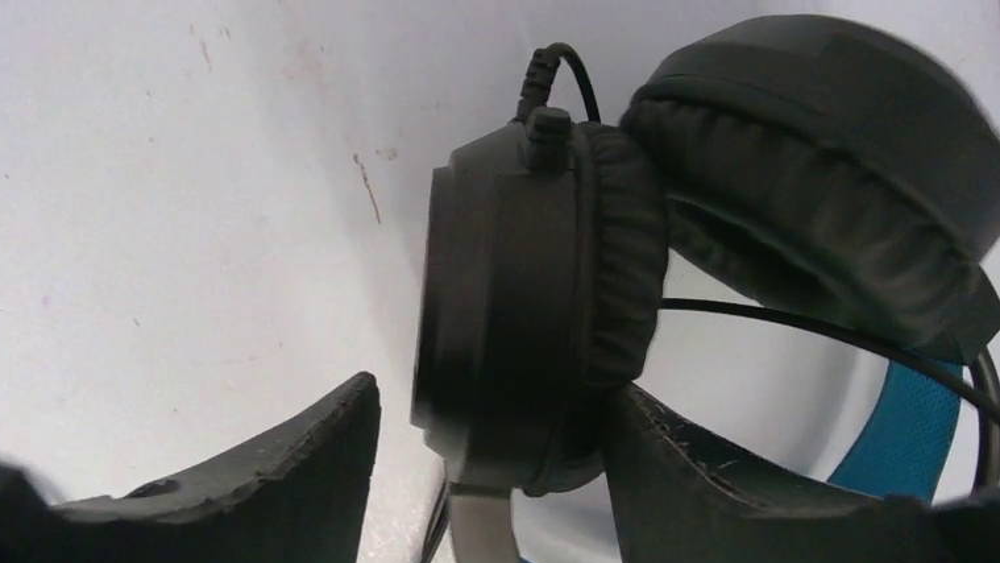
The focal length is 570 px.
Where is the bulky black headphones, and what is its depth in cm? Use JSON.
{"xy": [803, 164], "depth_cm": 12.3}
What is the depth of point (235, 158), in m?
0.200
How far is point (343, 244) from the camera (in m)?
0.207
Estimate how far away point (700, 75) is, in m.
0.135
